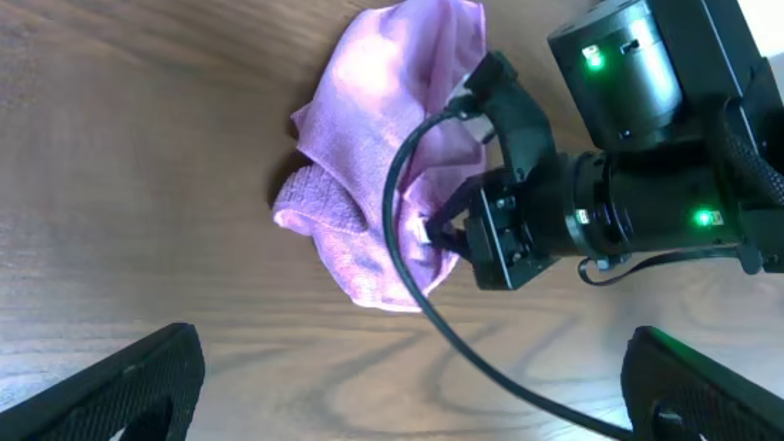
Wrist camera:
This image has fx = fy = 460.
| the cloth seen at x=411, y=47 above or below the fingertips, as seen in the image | above |
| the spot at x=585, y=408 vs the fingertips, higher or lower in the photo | lower |
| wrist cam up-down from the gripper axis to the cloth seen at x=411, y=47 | up: 7mm |
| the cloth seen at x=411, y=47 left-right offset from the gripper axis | right: 3mm |
